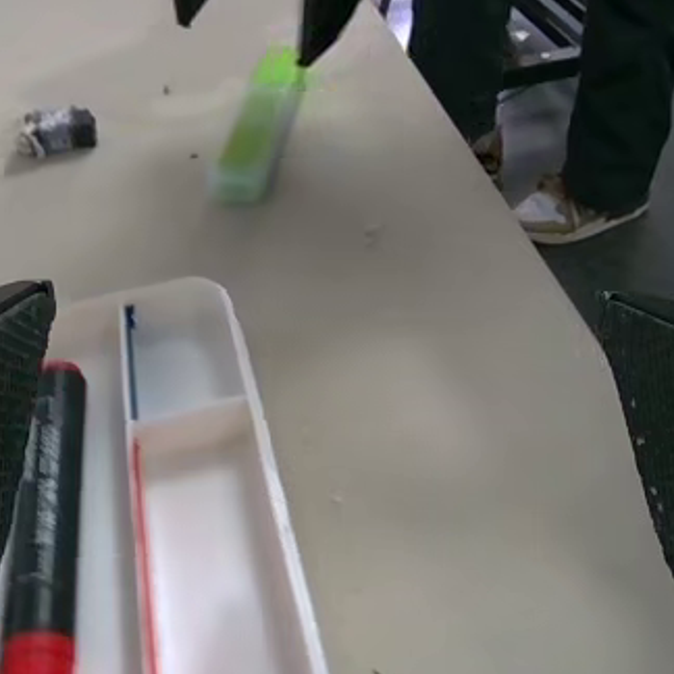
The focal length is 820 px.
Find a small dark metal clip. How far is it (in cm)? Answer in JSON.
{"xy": [59, 134], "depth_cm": 39.4}
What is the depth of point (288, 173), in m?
0.369
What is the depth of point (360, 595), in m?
0.211
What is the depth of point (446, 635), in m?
0.200
